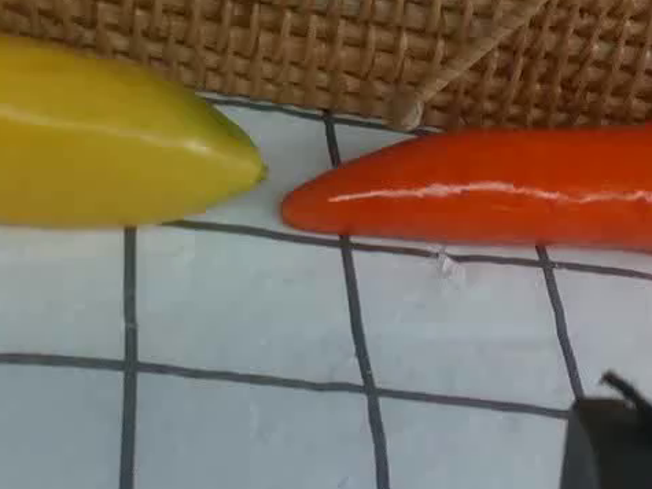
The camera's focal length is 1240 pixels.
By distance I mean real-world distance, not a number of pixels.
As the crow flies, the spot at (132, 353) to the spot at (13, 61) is six centimetres.
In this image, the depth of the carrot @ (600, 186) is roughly twenty-eight centimetres.
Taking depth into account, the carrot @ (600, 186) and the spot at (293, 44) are seven centimetres apart.
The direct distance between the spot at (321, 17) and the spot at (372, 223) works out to five centimetres.
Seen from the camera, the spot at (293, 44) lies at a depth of twenty-seven centimetres.
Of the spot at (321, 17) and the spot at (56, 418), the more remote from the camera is the spot at (321, 17).
